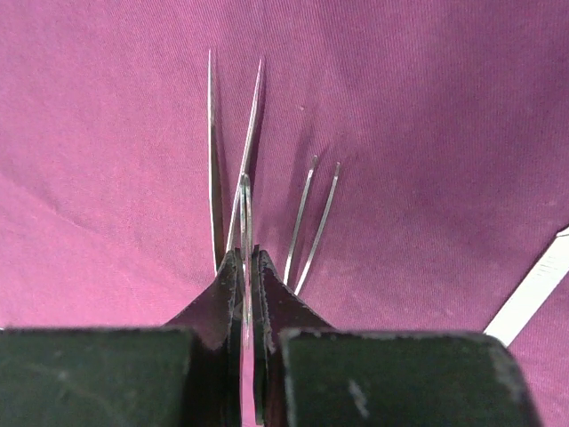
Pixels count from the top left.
How far away does the spot at pixel (257, 221) sit from the point where this was shot in mm? Reply in plain English. Around 155 mm.
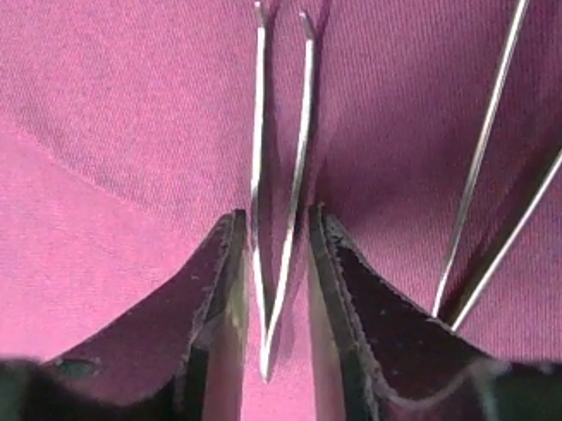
How far away does the spot at pixel (38, 76) sit from the point where this was shot in mm? Reply in plain English. Around 151 mm.
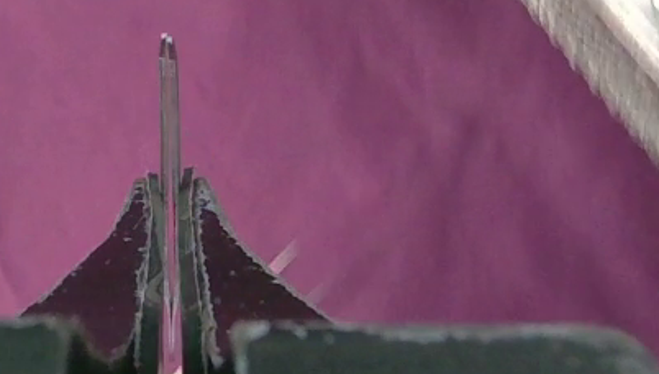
How far away does the spot at pixel (402, 189) sit from the point where this was shot in mm? Reply in plain English. Around 259 mm.
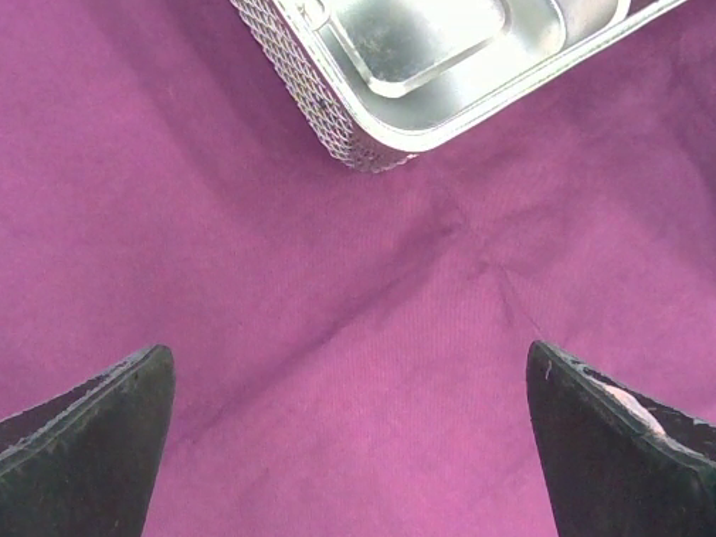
How far away does the spot at pixel (133, 337) sit from the point where this was shot in mm? Reply in plain English. Around 269 mm.
